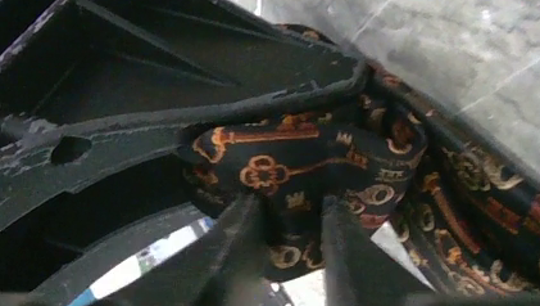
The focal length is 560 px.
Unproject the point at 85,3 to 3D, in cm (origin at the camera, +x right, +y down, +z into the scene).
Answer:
(-4.8, -3.9, 14.8)

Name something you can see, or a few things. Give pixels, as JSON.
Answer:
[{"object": "loose tie", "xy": [480, 214]}]

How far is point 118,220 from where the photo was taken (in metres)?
0.16

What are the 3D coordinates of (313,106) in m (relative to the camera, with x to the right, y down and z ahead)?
(0.011, -0.012, 0.142)

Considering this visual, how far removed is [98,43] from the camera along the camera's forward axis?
154 millimetres

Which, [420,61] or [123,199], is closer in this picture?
[420,61]

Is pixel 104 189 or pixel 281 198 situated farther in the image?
pixel 104 189

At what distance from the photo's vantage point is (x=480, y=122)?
0.13 meters

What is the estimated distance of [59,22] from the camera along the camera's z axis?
14.4cm

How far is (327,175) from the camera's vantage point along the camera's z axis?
0.14 meters

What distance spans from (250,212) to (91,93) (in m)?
0.06

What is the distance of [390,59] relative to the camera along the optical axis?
0.15 m

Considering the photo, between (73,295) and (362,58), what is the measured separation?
10.8 cm

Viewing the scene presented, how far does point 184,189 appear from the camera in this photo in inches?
6.04

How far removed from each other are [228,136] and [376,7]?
56 mm

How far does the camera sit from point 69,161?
13.2 centimetres

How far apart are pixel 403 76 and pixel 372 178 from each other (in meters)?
0.03

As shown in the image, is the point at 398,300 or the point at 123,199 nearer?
the point at 398,300
